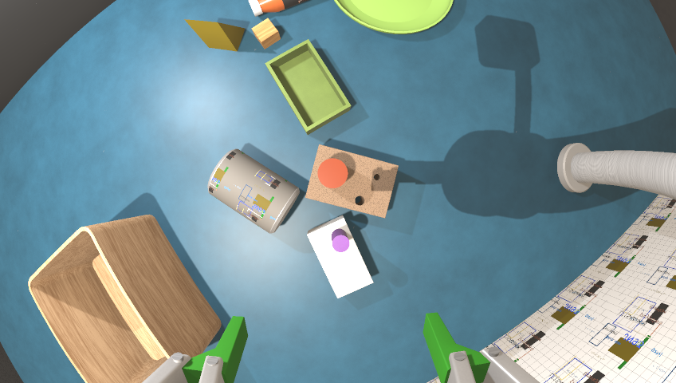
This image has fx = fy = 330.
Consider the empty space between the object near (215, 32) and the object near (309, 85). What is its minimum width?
approx. 6.3cm
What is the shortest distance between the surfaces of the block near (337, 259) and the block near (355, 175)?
approx. 1.4cm
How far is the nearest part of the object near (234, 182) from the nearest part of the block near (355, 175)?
approx. 1.0cm
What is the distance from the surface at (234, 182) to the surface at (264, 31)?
approx. 23.1cm
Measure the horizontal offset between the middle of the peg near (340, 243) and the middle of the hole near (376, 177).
approx. 9.5cm
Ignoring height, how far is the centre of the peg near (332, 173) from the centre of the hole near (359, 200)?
approx. 5.1cm
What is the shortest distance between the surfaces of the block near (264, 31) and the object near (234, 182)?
approx. 16.4cm
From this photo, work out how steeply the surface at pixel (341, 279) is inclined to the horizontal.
approx. 0 degrees
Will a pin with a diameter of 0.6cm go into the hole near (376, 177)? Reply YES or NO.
YES
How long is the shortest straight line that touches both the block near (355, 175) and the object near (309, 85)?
approx. 2.6cm
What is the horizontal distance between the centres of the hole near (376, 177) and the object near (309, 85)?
approx. 16.3cm
